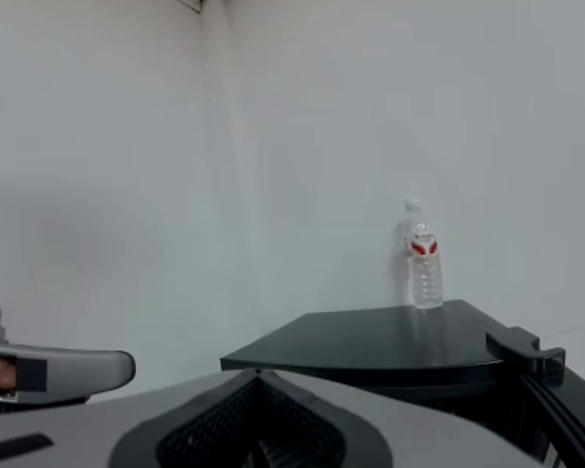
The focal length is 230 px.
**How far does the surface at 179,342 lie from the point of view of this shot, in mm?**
564 mm from the camera.

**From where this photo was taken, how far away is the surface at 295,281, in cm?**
It's 65.0 cm away.

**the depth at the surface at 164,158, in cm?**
Roughly 66.8 cm from the viewpoint.

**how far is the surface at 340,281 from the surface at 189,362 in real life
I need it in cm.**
Close to 48.8 cm.

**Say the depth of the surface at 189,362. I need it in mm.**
Looks like 568 mm.

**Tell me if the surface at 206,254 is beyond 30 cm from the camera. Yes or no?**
yes

